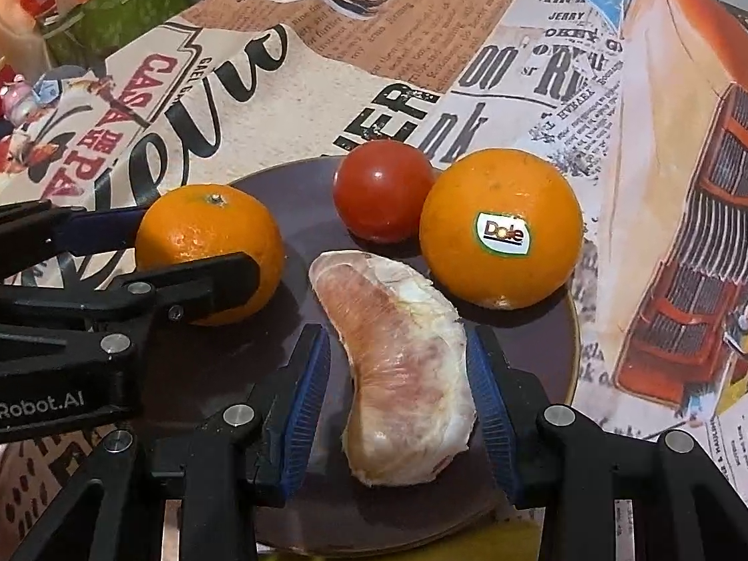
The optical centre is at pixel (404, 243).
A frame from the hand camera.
Taking the camera as the origin, where is the mandarin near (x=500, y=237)? Express it as x, y, z in m along x right, y down, z forward. -> [0.036, 0.000, 0.138]
Relative to the camera, where is the peeled pomelo segment? Axes are x right, y down, z forward; units are m. -> [0.006, 0.058, 0.125]
